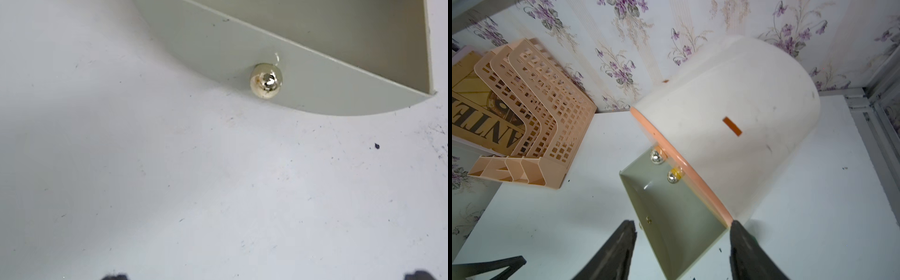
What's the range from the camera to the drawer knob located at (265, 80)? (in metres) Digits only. 0.26
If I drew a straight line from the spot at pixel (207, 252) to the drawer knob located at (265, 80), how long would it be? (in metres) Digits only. 0.11
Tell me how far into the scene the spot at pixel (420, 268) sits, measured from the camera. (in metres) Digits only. 0.31
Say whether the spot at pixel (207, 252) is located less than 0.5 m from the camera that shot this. Yes.
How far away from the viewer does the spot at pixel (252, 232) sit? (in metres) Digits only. 0.29
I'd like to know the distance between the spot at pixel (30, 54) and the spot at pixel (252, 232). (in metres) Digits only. 0.20
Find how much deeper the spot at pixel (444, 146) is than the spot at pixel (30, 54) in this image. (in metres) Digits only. 0.05
